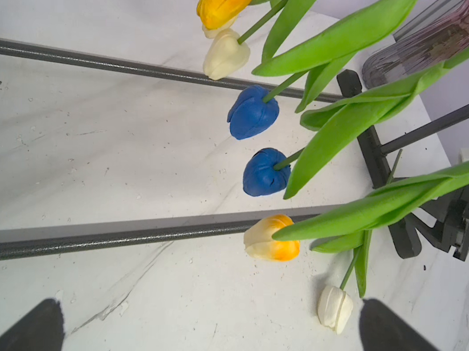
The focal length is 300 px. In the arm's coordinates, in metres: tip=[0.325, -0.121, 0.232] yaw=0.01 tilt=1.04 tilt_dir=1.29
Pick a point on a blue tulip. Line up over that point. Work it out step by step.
Blue tulip: pixel (258, 118)
Going straight down, the gripper lands at: (107, 320)
Gap right in the picture ≈ 0.073 m
Gap up in the picture ≈ 0.134 m
Picture right, in the arm's axes = (cos(yaw), sin(yaw)) = (cos(0.01), sin(0.01)) = (1.000, 0.010)
Picture up, in the arm's axes = (-sin(yaw), cos(yaw)) = (-0.010, 1.000)
Move = gap right * picture right + gap up * picture up = 0.073 * (1.000, 0.010) + 0.134 * (-0.010, 1.000) = (0.072, 0.135) m
Target = tip + move = (0.325, -0.121) + (0.072, 0.135) = (0.397, 0.014) m
Distance to move = sqrt(0.072^2 + 0.135^2) = 0.153 m
Lined up before the move (within 0.02 m)? 0.153 >= 0.02, so no
